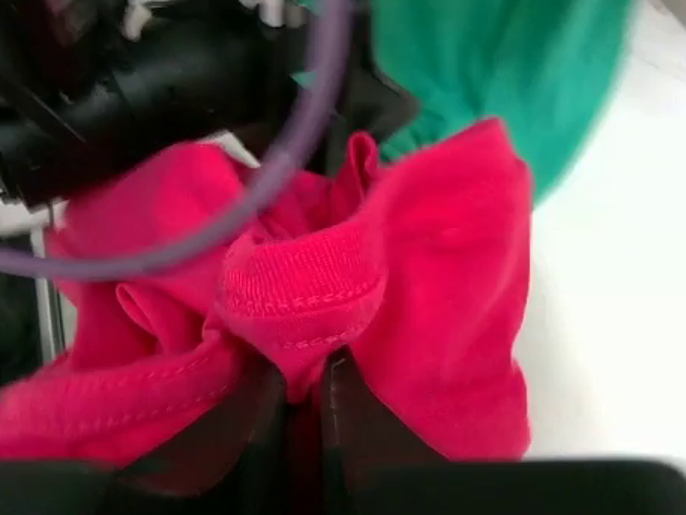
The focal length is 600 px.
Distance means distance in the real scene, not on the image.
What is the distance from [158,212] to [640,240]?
44.9 cm

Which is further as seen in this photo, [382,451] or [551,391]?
[551,391]

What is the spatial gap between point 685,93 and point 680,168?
0.10 meters

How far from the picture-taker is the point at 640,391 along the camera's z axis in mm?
448

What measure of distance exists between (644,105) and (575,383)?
0.31 meters

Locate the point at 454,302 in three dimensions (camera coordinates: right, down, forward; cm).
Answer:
(2.9, 1.2, 15.5)

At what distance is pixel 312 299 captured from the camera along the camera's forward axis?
12.5 cm

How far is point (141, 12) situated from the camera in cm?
23.0

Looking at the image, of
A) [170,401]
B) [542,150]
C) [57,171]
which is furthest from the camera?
[542,150]

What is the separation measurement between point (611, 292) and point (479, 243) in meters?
0.38

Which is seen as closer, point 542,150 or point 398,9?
point 398,9

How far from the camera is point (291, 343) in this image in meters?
0.12

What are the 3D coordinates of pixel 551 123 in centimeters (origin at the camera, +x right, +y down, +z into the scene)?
(19.0, -12.2, 54.8)

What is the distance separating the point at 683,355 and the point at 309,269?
1.445ft

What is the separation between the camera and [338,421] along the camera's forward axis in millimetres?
91

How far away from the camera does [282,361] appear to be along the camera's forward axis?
0.12 m

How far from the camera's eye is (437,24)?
0.53m

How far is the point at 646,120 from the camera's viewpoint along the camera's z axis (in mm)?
587

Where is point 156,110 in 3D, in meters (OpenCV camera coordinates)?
(-0.071, -0.056, 0.226)

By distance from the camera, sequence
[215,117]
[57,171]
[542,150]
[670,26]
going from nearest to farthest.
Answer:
[57,171], [215,117], [542,150], [670,26]

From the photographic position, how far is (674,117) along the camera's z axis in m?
0.59

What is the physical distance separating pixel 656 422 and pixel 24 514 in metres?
0.49

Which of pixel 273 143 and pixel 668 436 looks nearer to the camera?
pixel 273 143
